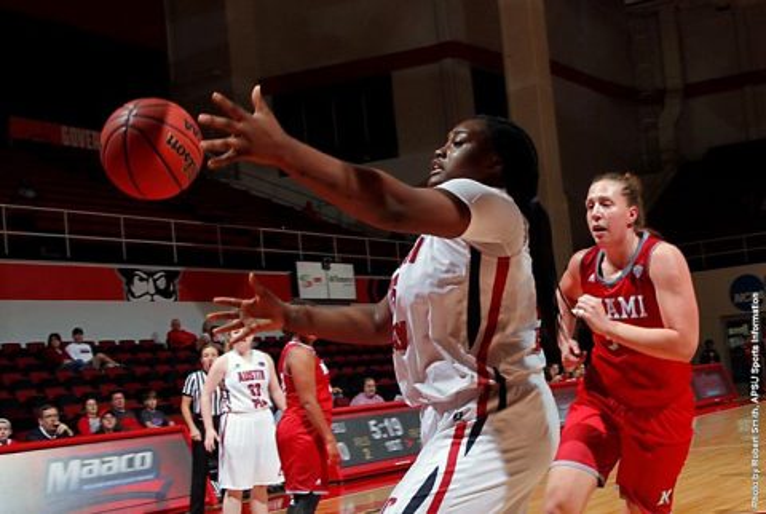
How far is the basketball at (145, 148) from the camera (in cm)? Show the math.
Edge pixels: (99, 149), (202, 149)
True size ≈ 29.8 cm
Size in pixels = 202 - 99 = 103 px
Focal length ≈ 1080 px
Distance from the camera = focal length × true size / size in pixels = 1080 × 29.8 / 103 = 312.5 cm
